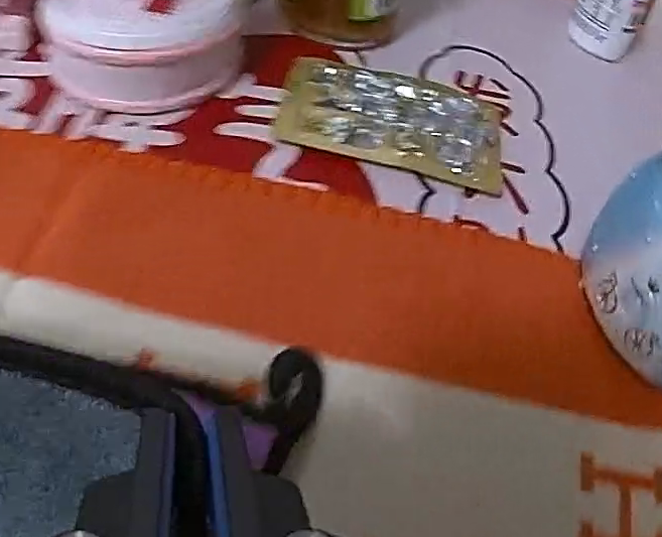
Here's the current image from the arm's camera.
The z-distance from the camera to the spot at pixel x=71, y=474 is 16.6cm.
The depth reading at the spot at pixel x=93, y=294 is 22.4cm.
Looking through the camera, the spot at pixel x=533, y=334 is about 25.2cm away.
